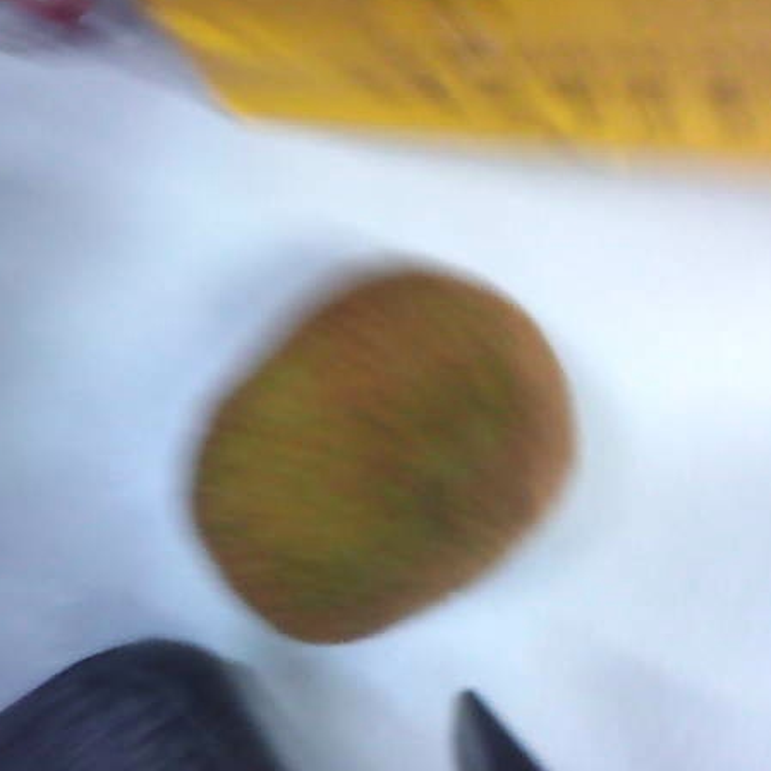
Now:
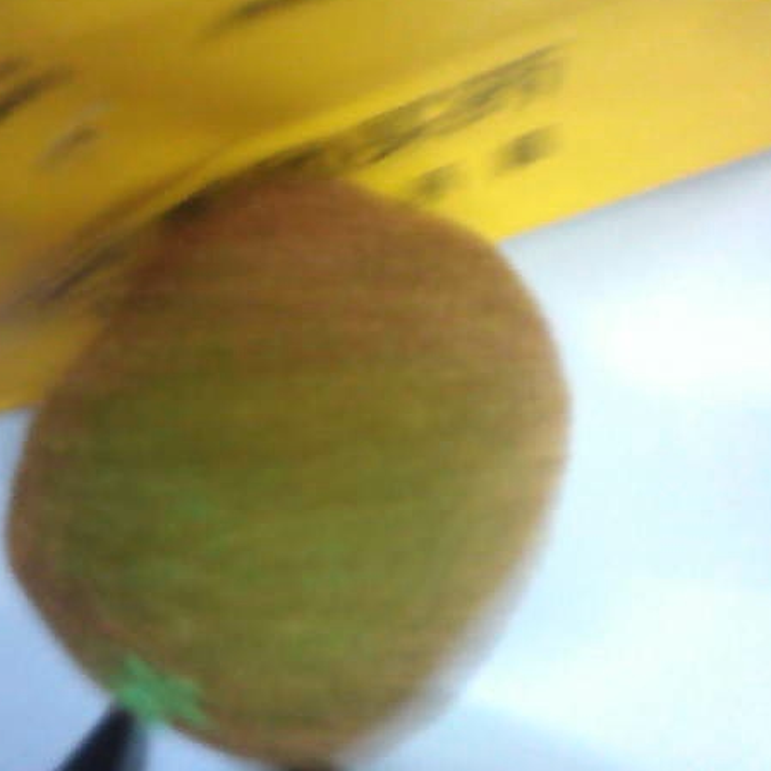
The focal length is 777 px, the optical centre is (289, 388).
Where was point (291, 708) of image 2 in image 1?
moved
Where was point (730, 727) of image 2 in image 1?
out of view
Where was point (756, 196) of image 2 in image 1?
out of view
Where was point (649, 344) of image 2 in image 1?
out of view
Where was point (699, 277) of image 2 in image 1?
out of view
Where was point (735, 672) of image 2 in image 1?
out of view
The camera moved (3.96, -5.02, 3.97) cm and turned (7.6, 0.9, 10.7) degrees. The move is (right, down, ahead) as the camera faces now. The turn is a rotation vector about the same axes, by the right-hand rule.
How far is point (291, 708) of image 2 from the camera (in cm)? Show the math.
Same point in image 1: it moved, so can't triangulate
Estimated depth ≈ 7.1 cm
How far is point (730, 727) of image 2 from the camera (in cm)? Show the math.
Same point in image 1: out of view, so can't triangulate
Estimated depth ≈ 10.8 cm
